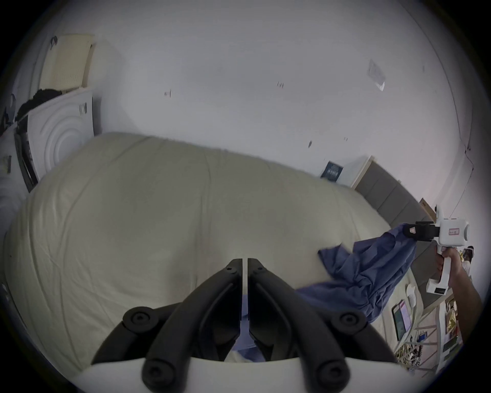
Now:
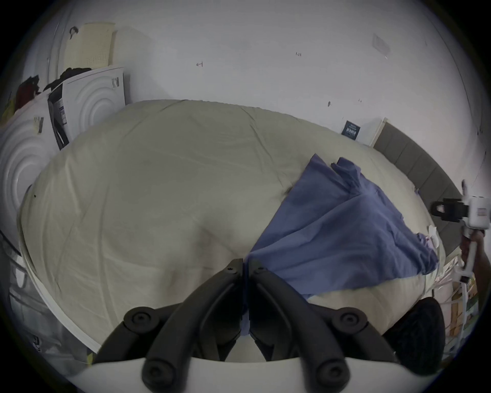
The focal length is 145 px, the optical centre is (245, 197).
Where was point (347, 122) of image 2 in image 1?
[329, 163]
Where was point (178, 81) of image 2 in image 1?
[145, 113]
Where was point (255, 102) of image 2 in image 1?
[225, 143]
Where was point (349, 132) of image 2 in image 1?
[331, 173]
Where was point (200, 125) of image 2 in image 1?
[140, 202]
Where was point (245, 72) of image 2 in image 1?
[216, 107]
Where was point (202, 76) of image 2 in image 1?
[168, 109]
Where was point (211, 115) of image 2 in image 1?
[161, 175]
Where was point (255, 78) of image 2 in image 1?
[226, 114]
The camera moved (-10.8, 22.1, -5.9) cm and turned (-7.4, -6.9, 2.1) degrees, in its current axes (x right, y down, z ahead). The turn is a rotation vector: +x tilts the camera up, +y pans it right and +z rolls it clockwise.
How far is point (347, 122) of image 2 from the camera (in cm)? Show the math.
In image 1: (329, 163)
Lens distortion: too large to triangulate
Depth by eye ≈ 92.3 cm
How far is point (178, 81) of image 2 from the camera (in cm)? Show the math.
In image 1: (145, 113)
Lens distortion: too large to triangulate
Depth by eye ≈ 75.7 cm
